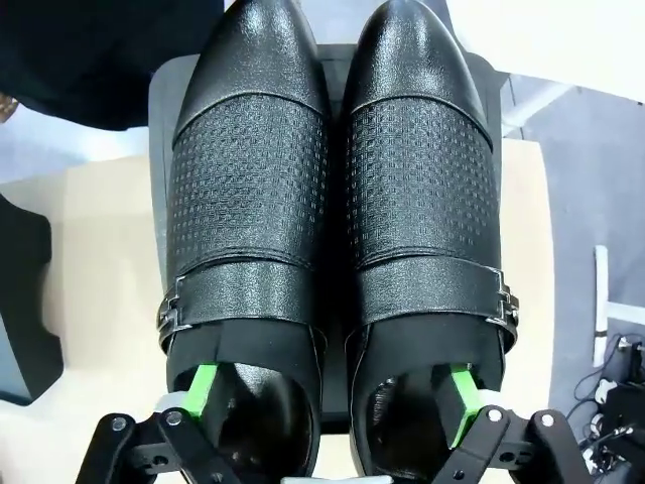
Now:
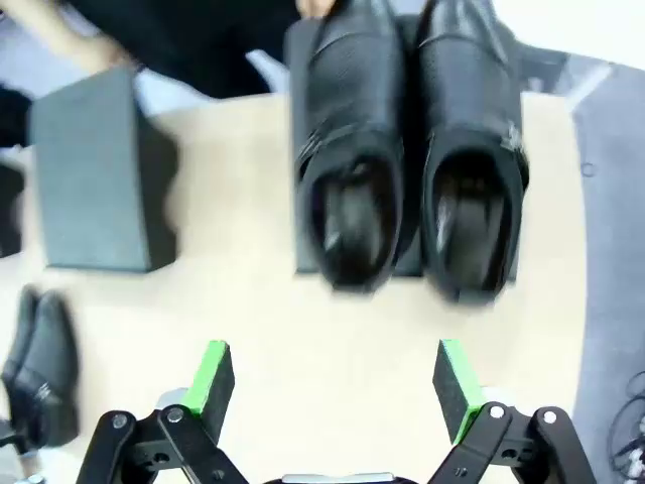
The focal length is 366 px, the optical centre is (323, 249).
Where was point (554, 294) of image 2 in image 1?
[518, 393]
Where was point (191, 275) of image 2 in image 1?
[85, 386]
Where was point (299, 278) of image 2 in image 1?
hidden
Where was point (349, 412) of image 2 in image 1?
out of view
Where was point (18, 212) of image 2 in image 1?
out of view
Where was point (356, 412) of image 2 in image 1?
out of view
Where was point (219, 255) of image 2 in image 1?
[110, 366]
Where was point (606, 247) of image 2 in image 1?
hidden
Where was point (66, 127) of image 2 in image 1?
out of view
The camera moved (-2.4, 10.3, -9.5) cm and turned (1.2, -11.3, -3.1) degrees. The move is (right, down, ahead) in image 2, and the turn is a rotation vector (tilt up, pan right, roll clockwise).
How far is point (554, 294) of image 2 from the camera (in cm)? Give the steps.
In image 1: (518, 393)
Lens distortion: too large to triangulate
Depth by eye: about 34.5 cm
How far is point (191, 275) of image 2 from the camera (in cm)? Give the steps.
In image 1: (85, 386)
Lens distortion: too large to triangulate
Depth by eye: about 43.5 cm
